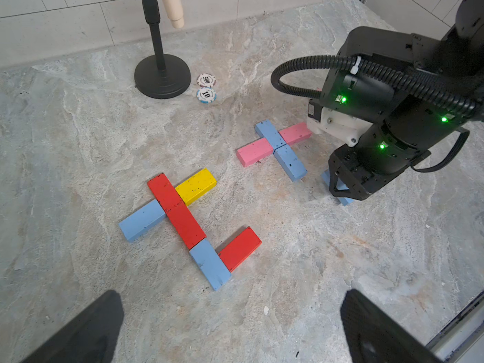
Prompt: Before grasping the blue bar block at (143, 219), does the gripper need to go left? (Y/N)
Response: Y

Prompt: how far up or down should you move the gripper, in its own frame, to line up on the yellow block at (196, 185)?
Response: Move the gripper 10.3cm down.

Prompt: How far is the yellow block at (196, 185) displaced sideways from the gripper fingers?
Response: It comes to 5.8cm left.

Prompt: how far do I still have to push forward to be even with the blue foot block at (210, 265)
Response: Roughly 15.8cm ahead of the tips.

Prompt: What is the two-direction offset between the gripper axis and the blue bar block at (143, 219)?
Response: Go 12.7cm left and 12.4cm down.

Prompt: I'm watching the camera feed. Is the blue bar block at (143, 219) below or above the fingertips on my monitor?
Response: In the image, the blue bar block at (143, 219) is above the fingertips.

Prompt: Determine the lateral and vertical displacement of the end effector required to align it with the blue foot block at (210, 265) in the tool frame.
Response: It's 3.1cm left and 16.4cm down.

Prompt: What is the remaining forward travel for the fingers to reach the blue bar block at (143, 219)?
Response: 19.9cm or so.

